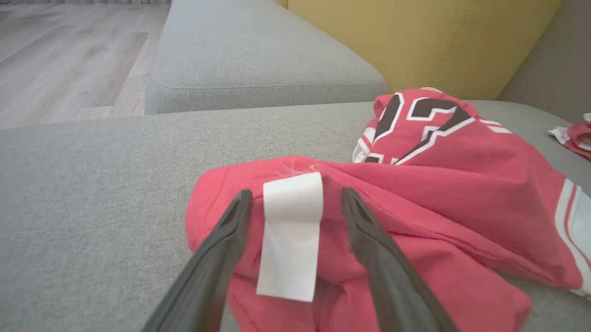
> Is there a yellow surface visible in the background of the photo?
Yes, there is.
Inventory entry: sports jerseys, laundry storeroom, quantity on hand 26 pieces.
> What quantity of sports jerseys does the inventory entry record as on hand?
The entry records 26 pieces on hand.
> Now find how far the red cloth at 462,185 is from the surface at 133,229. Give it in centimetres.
Roughly 20.4 cm.
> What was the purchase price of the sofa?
The photo cannot show that.
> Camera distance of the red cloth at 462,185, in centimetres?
Roughly 12.2 cm.
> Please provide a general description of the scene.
A red fabric item with white and black markings lies crumpled on a grey upholstered sofa, with a white strip visible between two dark gripper fingers. A yellow cushion or backrest stands behind it, and light wood-look flooring is visible at the upper left. Part of another red and white item appears at the right edge.
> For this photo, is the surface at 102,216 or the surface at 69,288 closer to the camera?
The surface at 69,288.
